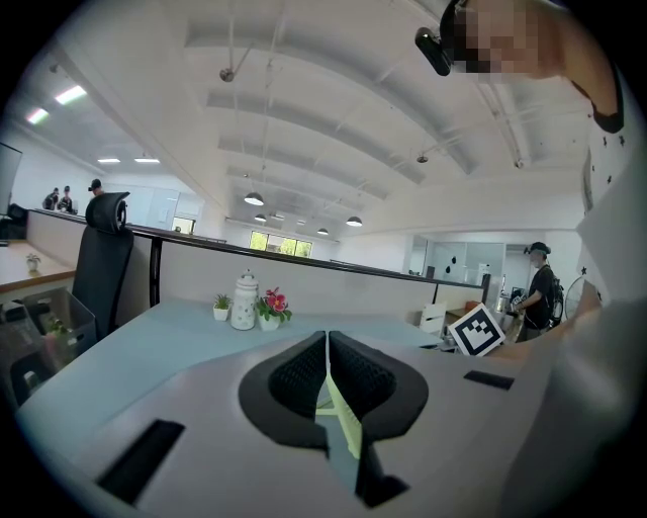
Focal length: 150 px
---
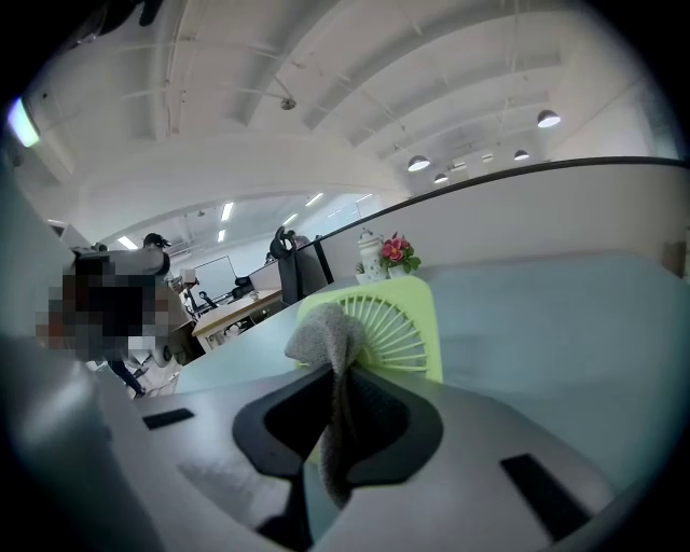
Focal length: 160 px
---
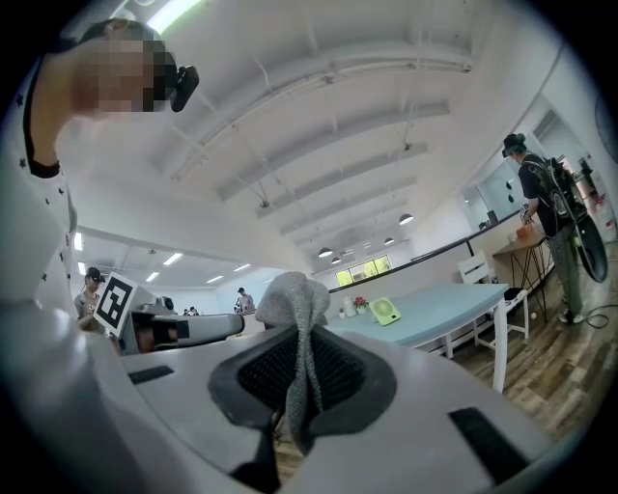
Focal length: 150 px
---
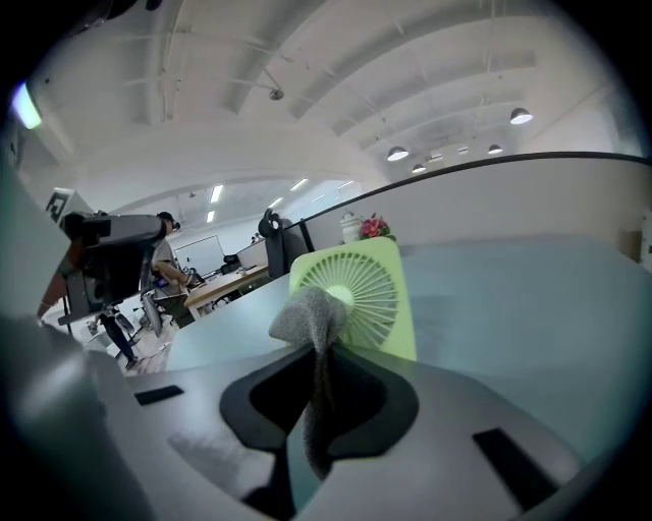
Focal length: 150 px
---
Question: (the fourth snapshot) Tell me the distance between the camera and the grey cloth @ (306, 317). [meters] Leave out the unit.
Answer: 0.11

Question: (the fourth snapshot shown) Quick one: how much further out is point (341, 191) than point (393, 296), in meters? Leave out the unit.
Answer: 5.05

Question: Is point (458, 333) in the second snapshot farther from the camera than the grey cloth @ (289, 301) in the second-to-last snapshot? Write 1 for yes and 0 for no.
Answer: 1

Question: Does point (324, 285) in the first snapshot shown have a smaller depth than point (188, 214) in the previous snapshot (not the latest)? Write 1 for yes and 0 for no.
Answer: 1

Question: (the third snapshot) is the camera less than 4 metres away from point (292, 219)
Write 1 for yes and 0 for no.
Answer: 0

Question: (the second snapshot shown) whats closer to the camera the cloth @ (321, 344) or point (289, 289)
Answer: cloth @ (321, 344)

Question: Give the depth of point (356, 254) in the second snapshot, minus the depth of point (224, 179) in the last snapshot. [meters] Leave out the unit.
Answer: -1.18

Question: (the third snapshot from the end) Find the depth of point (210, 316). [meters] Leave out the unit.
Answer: 1.24

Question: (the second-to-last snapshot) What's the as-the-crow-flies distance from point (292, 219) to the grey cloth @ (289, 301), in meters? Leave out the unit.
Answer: 5.12

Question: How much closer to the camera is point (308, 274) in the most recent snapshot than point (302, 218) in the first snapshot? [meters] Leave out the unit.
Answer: 5.94

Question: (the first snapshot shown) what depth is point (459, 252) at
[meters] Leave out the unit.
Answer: 3.92

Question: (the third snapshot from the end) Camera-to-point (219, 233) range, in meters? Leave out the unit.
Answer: 4.05

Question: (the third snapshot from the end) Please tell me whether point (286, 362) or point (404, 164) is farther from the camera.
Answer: point (404, 164)

